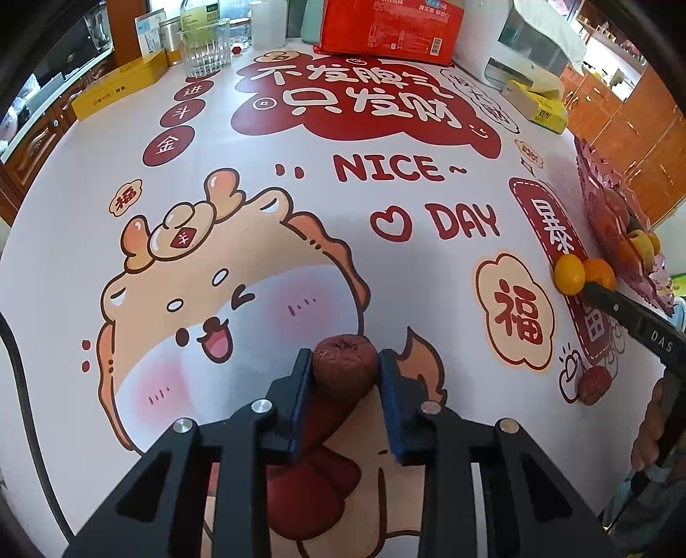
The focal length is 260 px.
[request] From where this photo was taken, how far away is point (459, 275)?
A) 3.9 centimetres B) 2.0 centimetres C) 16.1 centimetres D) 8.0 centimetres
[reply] C
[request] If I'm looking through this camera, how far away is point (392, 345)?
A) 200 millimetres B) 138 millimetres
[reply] B
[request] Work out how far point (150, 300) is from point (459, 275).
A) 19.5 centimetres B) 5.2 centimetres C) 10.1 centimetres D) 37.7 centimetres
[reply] A
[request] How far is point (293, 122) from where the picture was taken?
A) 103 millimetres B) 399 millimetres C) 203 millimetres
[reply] C
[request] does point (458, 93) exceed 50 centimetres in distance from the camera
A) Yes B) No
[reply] B
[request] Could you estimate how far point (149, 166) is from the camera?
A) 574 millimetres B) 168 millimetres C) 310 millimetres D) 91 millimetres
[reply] B
